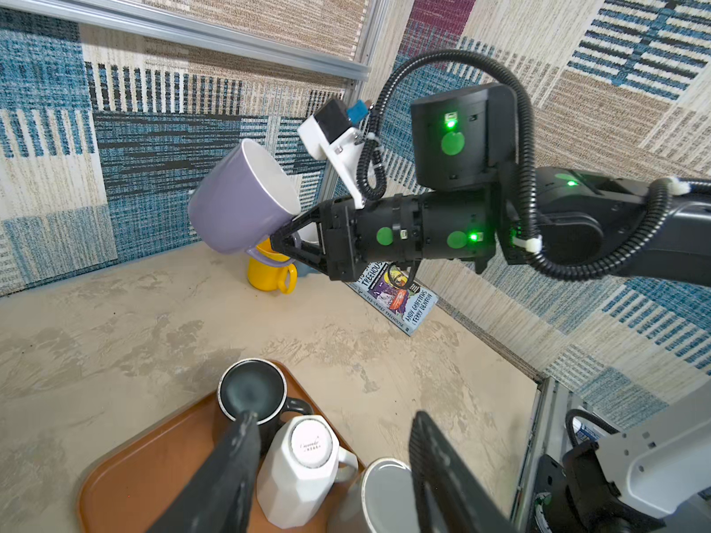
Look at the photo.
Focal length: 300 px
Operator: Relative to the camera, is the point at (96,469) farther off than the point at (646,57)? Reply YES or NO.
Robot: NO
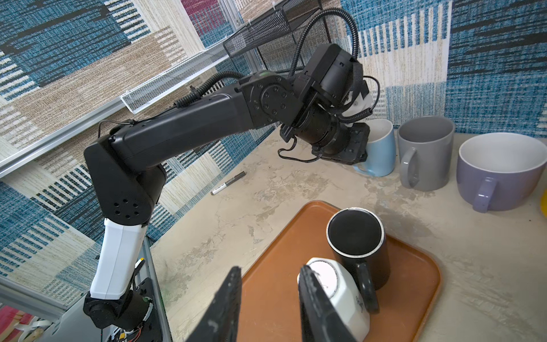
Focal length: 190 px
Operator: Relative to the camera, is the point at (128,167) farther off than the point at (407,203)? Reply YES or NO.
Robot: NO
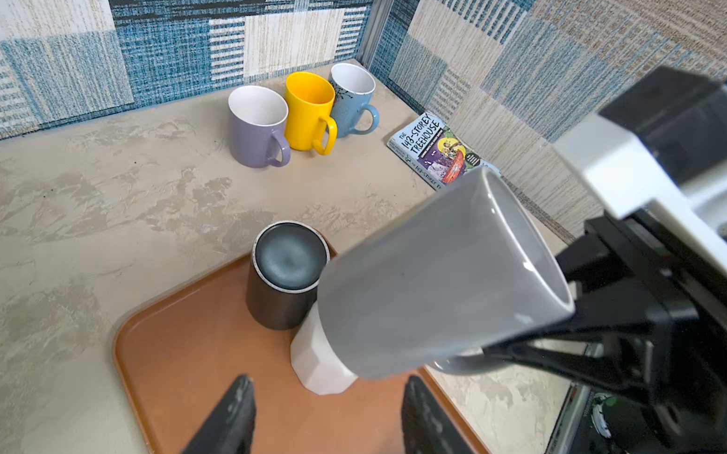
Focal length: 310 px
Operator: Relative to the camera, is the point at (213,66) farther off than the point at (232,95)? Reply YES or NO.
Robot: YES
